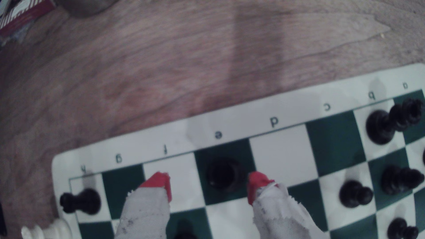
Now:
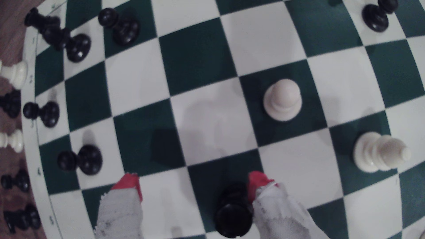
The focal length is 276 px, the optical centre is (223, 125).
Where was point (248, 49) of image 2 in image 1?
out of view
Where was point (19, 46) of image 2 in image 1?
[49, 194]
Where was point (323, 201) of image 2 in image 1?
out of view
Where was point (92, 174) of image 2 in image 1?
out of view
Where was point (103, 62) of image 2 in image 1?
out of view
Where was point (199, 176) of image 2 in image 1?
out of view
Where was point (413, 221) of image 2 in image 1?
out of view
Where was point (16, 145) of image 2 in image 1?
out of view
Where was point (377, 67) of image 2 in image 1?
out of view
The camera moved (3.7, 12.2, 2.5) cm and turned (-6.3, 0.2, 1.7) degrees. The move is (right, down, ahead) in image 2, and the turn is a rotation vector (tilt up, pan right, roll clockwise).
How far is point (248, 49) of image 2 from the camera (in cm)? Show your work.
In image 1: out of view, so can't triangulate
Depth by eye ≈ 13.9 cm
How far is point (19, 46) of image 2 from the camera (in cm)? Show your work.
In image 1: (49, 194)
Lens distortion: too large to triangulate
Depth by eye ≈ 17.4 cm
